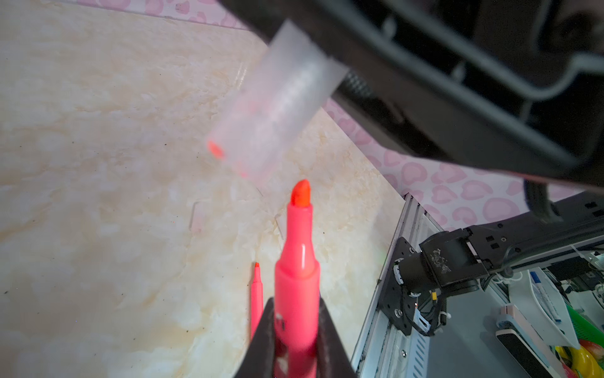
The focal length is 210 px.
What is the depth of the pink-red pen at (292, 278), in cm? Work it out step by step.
True span ≈ 1.4 cm
Edge pixels: (275, 278), (319, 279)
Span in pixels = √((319 − 275)² + (279 − 278)²) = 44 px
Distance = focal length × true span ÷ span in pixels = 210 × 1.4 ÷ 44 = 6.7 cm
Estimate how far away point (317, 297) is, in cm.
6.7
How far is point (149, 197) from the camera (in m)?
0.270
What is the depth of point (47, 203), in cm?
21.6
